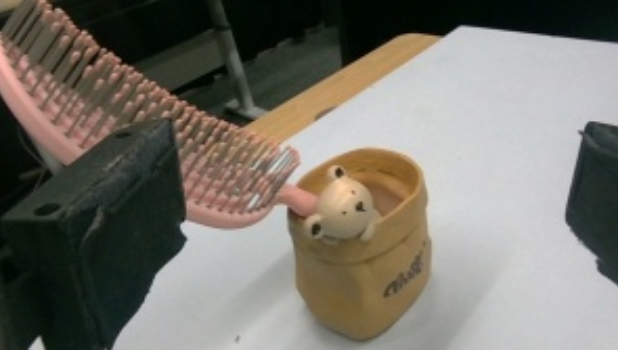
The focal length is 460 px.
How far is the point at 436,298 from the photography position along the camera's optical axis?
270mm

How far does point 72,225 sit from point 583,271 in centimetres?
28.1

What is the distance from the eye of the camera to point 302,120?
1.709 feet

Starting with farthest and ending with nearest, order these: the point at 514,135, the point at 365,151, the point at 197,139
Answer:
the point at 514,135 > the point at 365,151 > the point at 197,139

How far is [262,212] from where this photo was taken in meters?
0.192

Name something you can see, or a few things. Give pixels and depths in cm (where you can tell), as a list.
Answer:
- brush [120,120]
- pot [361,244]: 21.8 cm

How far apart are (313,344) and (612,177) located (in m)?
0.214

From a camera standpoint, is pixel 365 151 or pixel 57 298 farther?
pixel 365 151

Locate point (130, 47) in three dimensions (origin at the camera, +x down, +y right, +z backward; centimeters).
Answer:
(-45.8, -63.3, -166.1)

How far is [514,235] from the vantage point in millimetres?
295

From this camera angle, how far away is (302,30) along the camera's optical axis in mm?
2587

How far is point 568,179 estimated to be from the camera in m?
0.328

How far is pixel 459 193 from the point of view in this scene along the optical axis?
1.119 ft

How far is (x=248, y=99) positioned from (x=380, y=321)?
68.85 inches

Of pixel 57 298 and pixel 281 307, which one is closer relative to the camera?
pixel 57 298

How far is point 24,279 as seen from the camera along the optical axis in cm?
6.7

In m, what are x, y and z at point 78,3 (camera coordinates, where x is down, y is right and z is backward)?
(-0.353, -0.470, -0.956)

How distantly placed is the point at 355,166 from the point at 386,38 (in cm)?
134.0
